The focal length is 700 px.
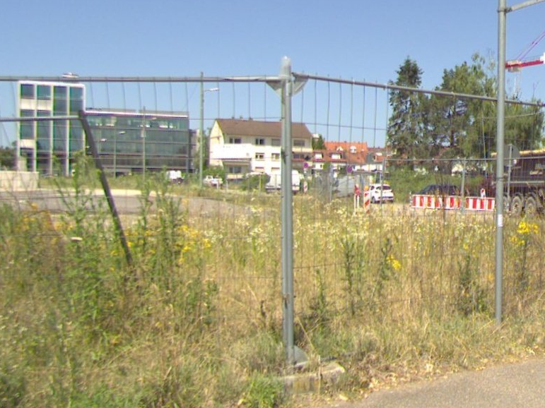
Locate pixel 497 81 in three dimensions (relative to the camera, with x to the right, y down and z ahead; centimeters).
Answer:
(2079, -1103, 6247)

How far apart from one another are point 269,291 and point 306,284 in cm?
60

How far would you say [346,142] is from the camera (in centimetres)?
470

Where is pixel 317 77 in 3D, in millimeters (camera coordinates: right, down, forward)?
(302, -794, 4578)

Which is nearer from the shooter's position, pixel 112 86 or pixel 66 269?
pixel 112 86

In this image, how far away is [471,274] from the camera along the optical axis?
5.64 meters

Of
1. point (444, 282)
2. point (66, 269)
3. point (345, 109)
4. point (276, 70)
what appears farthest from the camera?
point (444, 282)

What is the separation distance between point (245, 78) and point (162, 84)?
0.53 m

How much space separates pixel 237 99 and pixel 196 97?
51.3 m

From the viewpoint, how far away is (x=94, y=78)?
463 centimetres

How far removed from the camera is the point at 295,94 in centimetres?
448

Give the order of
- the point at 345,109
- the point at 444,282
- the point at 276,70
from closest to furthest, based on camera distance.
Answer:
the point at 276,70 → the point at 345,109 → the point at 444,282

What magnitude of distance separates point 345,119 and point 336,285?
130cm

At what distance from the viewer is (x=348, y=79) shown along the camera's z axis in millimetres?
4656

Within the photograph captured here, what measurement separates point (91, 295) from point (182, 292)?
590mm

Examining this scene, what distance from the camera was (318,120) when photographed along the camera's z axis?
15.3 feet

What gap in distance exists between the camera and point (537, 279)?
5310 mm

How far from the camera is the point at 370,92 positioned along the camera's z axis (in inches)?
189

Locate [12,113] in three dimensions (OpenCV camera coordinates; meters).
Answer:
(-1.56, -0.55, 4.75)

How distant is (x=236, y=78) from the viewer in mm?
4313

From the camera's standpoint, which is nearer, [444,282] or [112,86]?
[112,86]

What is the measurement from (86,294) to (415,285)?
2.49 m

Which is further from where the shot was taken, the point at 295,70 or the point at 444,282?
the point at 444,282
